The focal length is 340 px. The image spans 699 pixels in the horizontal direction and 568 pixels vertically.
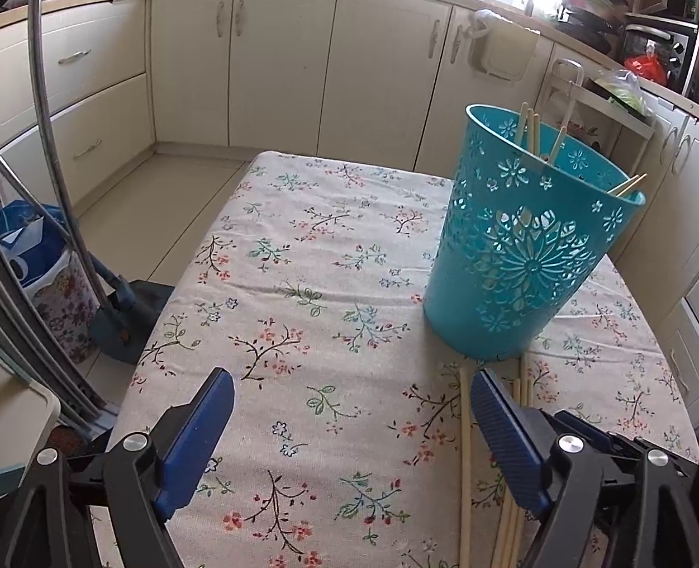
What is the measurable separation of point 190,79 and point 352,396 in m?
1.36

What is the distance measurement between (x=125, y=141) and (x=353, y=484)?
1.43 metres

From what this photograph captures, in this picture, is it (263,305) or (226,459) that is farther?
(263,305)

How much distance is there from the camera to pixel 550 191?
0.471 feet

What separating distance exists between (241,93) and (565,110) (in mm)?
1119

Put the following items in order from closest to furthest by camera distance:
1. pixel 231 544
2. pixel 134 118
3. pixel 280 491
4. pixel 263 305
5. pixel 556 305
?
pixel 231 544, pixel 280 491, pixel 556 305, pixel 263 305, pixel 134 118

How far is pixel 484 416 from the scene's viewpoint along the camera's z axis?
10.2 cm

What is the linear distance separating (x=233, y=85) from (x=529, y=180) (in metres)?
1.27

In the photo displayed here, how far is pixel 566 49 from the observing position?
79.4cm

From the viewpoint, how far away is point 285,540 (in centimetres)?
13.9

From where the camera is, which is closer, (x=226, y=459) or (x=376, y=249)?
(x=226, y=459)

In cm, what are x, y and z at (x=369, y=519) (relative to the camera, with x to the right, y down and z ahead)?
(1.1, 12.7, 15.5)

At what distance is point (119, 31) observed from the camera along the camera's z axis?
76.0 centimetres

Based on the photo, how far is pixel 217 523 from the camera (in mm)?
138

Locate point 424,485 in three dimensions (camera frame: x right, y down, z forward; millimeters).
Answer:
(44, 118, 174)

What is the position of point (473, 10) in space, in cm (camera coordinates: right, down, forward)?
(39.9, -87.7, 79.4)

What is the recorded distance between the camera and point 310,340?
24.0 centimetres

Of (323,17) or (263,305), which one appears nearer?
(263,305)

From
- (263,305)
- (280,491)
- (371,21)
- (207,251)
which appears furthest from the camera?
(371,21)

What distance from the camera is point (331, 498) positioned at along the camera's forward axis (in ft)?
0.53

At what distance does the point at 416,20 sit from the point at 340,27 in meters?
0.25

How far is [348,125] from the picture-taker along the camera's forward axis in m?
1.16

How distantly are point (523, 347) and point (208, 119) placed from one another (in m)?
1.37
